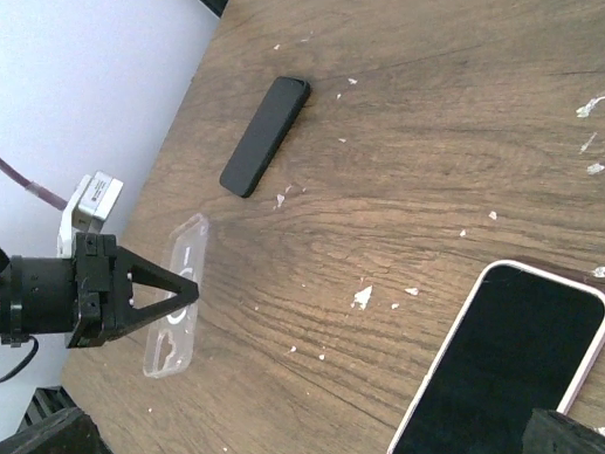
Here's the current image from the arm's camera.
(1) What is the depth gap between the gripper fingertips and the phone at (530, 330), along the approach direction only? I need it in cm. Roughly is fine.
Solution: Approx. 15 centimetres.
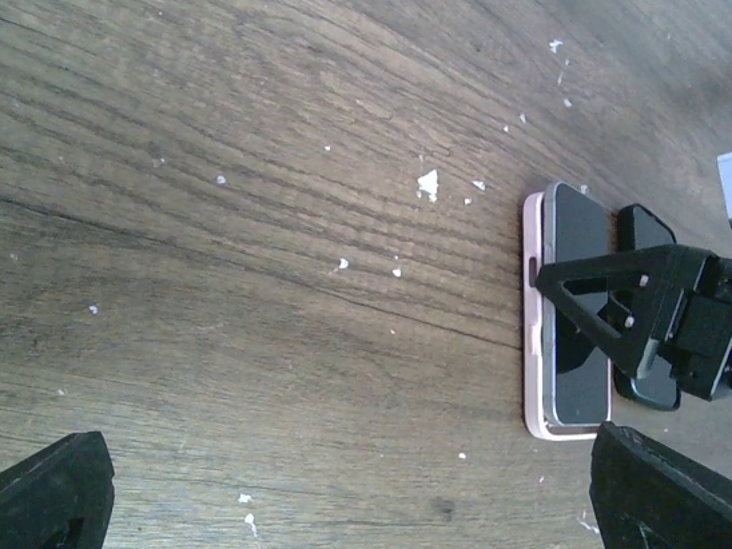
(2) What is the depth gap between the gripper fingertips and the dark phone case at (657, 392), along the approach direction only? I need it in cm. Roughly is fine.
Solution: Approx. 23 centimetres.
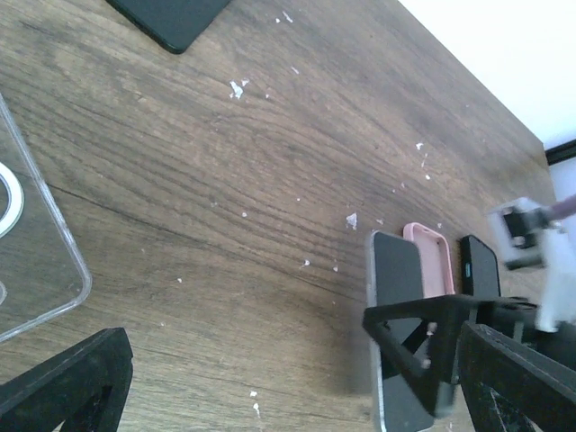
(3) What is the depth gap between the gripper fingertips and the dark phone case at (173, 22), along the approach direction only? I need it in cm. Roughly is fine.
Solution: Approx. 25 centimetres.
